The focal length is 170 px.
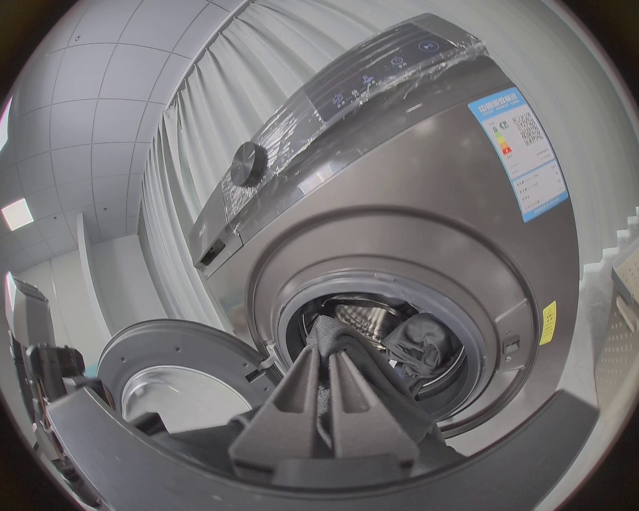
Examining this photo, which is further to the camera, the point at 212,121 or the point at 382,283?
the point at 212,121

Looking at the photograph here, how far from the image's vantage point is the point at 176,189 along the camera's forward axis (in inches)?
47.28

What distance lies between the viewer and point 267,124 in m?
0.186

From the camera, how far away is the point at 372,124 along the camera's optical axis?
5.07 inches

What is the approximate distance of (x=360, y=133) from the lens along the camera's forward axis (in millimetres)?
136

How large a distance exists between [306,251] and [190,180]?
60.95 inches

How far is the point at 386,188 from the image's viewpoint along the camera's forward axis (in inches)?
5.65

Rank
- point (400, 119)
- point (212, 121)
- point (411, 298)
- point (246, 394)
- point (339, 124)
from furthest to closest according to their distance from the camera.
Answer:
point (212, 121) → point (246, 394) → point (411, 298) → point (339, 124) → point (400, 119)

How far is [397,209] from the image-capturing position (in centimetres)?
14.7

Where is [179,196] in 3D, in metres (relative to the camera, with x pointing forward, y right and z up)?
(1.206, -1.233, 0.506)

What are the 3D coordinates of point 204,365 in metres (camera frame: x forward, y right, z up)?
(0.245, -0.213, -0.203)

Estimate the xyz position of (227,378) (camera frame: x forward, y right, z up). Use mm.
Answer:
(256, -175, -233)

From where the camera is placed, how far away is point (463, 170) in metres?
0.108

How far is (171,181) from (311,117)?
5.825ft

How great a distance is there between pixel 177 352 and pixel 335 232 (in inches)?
13.54

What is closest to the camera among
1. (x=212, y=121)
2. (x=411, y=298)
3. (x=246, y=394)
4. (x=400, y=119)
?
(x=400, y=119)

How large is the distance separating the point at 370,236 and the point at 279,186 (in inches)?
4.62

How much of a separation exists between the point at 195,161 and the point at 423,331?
67.19 inches

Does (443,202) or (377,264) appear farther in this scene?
(377,264)

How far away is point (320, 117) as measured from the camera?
14.3 centimetres

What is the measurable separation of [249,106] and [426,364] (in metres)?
1.386

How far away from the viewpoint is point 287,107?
0.165 meters
